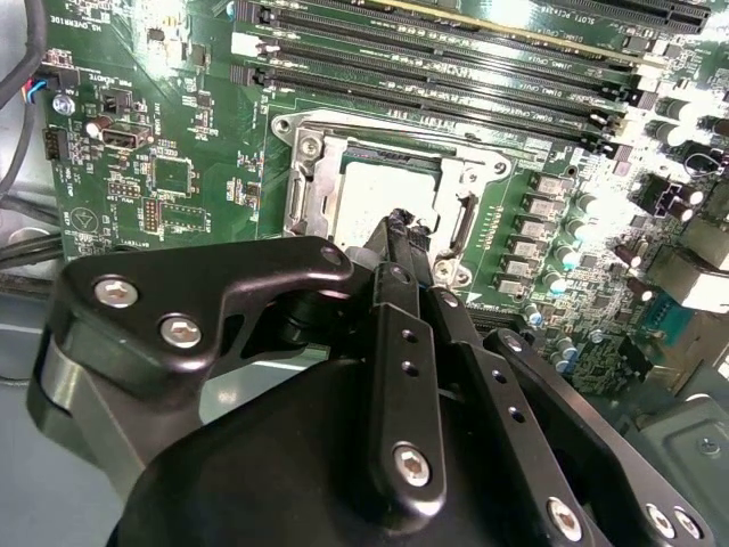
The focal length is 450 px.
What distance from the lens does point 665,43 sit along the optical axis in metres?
0.171

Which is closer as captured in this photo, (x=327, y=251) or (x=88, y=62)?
(x=327, y=251)

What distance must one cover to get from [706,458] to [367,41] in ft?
0.710

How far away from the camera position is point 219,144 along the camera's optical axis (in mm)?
189

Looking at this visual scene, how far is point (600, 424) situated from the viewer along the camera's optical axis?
98 mm

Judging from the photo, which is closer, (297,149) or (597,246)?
(297,149)

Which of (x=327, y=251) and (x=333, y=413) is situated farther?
(x=327, y=251)

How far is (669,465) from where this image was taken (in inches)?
7.59

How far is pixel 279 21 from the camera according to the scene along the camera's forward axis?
164 mm

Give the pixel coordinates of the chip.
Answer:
(382, 188)

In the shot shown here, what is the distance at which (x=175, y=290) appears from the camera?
8.0 cm

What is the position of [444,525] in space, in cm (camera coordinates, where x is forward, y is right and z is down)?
(6.5, 1.2, 3.7)

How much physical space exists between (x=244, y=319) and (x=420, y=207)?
12.0 cm

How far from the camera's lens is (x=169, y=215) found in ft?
0.669

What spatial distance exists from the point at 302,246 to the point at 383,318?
0.029 meters

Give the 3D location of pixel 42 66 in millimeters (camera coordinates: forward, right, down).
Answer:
(173, -125, -79)

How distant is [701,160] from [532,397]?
0.146m

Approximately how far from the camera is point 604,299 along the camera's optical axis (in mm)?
229
